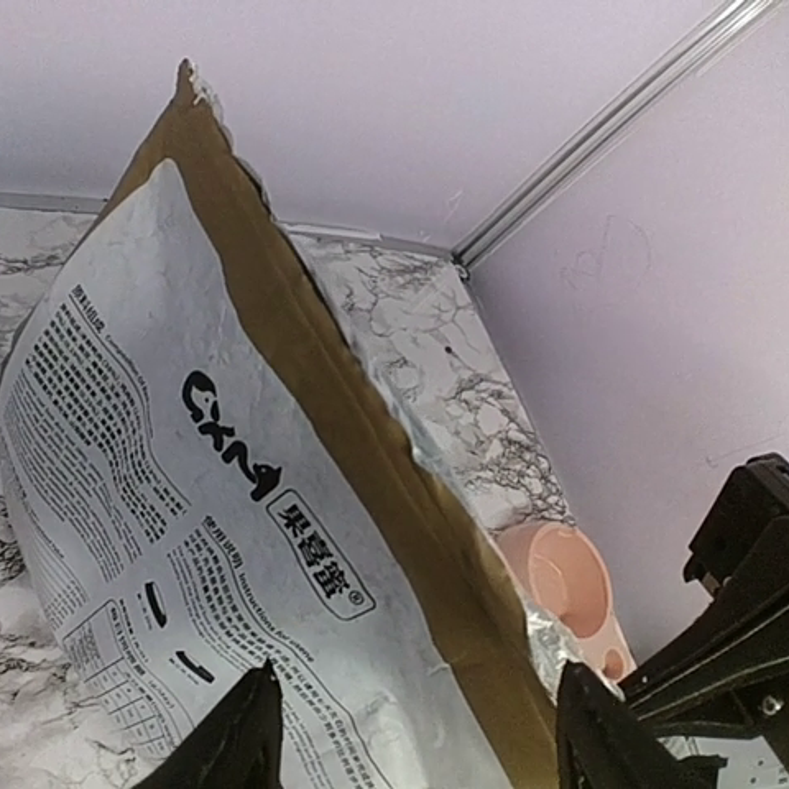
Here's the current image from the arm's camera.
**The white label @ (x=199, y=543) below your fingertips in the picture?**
No.

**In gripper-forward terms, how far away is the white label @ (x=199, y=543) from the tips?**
Approximately 8 cm.

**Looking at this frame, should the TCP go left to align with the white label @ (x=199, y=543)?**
Yes.

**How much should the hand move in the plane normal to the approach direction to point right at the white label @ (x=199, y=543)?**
7 cm to the left; 3 cm down.

